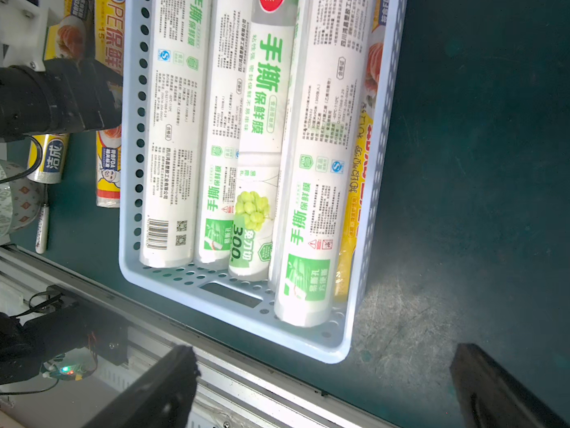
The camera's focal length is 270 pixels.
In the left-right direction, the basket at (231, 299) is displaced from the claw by 80 mm to the left.
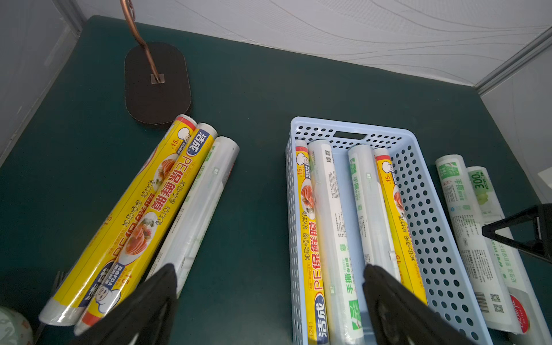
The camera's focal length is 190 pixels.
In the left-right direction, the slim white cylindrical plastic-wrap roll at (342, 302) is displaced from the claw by 96 mm to the right.
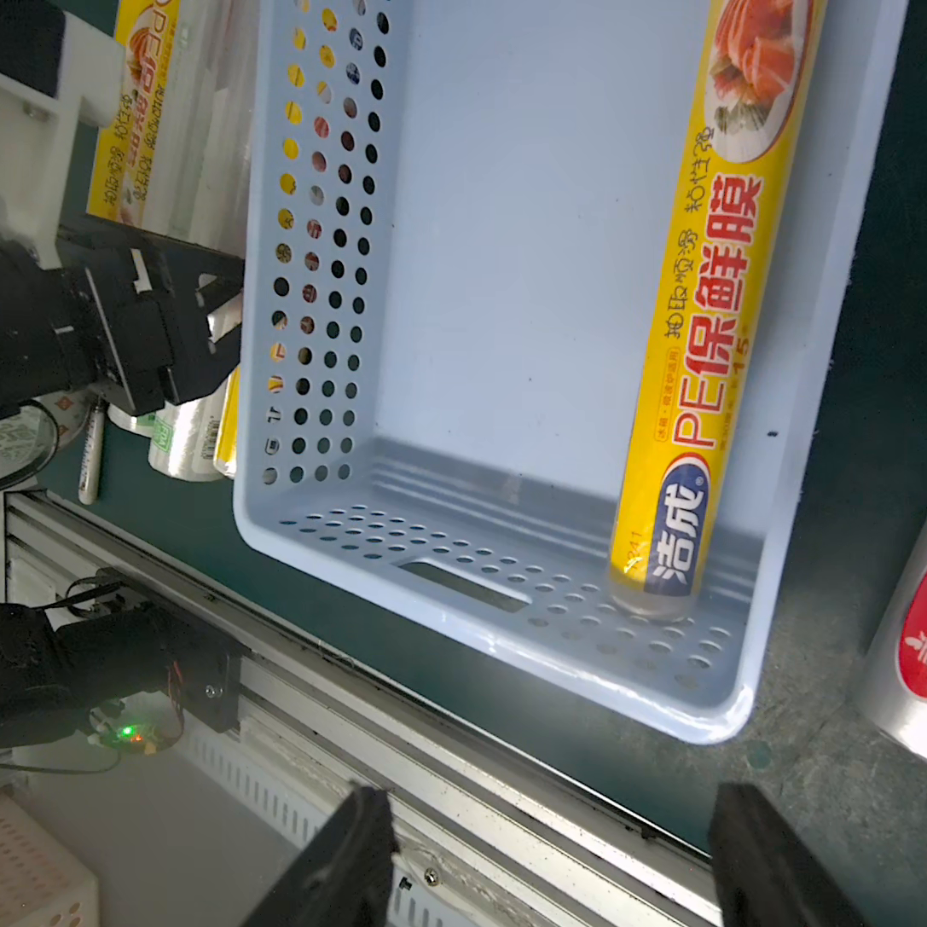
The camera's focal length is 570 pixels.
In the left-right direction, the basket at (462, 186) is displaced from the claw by 39 mm to the left.
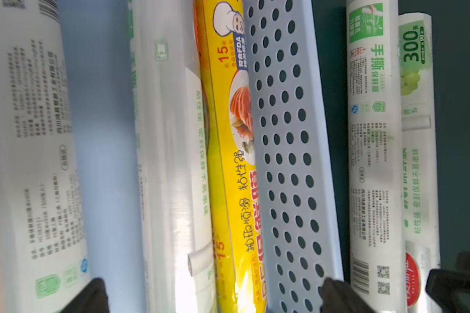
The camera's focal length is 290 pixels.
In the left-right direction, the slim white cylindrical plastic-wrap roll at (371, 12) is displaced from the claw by 151 mm to the right.
